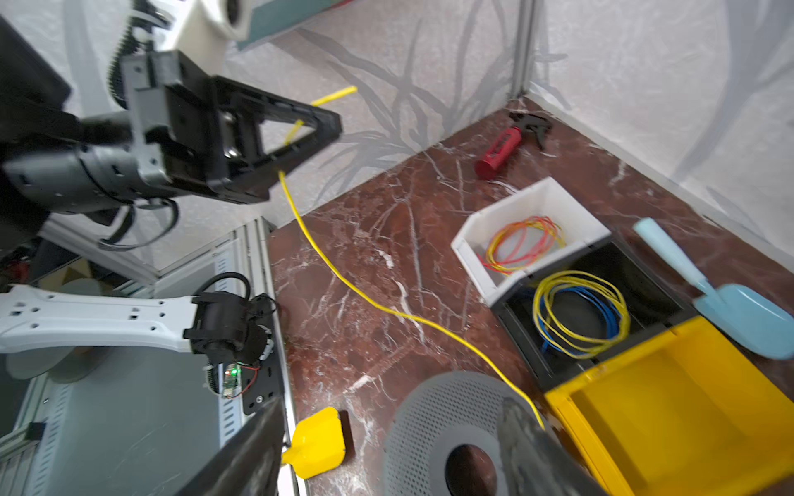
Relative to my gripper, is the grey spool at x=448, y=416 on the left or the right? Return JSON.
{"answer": "right"}
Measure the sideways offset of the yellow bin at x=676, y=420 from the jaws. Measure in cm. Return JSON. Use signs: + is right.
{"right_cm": 34.2}
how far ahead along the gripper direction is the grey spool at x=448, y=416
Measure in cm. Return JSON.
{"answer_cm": 15.0}
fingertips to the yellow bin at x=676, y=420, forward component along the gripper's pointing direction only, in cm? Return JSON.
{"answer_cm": 14.2}
